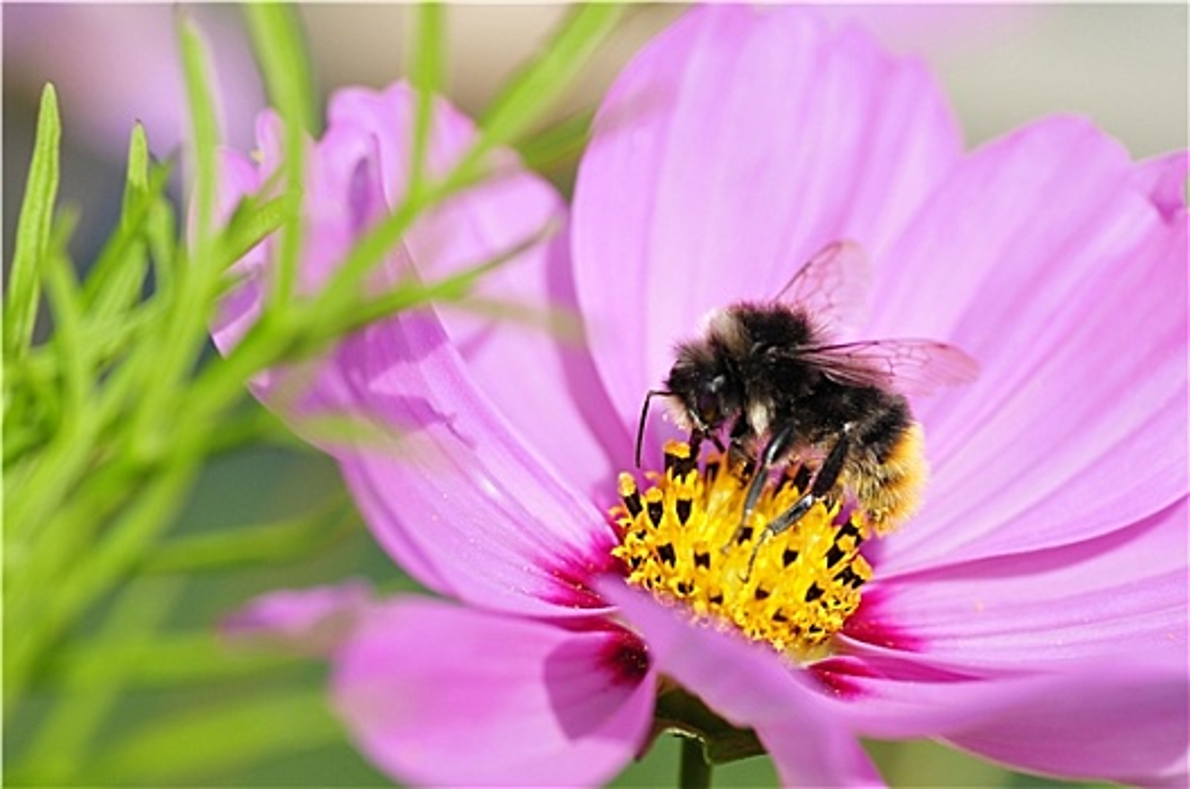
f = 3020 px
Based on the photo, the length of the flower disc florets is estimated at 13 mm.
